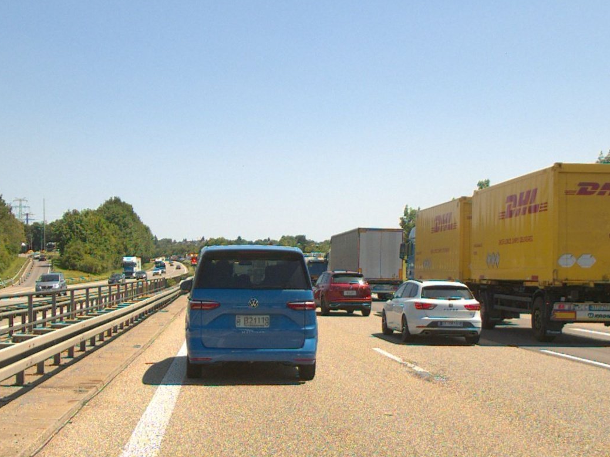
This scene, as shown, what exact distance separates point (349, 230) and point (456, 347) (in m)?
37.2

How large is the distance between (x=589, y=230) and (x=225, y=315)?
39.5ft

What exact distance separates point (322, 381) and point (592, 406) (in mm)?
3737

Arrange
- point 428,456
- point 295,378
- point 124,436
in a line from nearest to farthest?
point 428,456 → point 124,436 → point 295,378

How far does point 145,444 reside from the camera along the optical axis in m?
8.25

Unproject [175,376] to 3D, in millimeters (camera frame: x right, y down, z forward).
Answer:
(-1870, 2047, 13586)

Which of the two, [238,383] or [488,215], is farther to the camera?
[488,215]

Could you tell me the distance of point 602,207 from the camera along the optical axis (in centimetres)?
2248

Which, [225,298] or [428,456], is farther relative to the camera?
[225,298]

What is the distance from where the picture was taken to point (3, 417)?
29.7 ft

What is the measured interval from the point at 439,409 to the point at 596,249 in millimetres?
12932

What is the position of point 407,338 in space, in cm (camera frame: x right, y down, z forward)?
(239, 247, 2227)

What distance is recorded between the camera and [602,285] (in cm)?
2303

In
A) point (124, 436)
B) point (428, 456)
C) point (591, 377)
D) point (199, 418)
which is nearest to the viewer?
point (428, 456)

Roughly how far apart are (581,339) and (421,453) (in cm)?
1611

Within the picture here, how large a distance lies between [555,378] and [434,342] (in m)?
7.05

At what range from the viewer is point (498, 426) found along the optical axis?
9525 millimetres

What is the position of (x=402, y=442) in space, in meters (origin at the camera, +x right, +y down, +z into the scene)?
(0.87, 1.84, 8.53)

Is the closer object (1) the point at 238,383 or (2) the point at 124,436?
(2) the point at 124,436

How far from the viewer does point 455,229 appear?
1261 inches

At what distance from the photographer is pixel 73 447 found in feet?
26.5

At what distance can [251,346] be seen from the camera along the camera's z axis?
12.7 meters

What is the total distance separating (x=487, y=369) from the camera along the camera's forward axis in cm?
1560
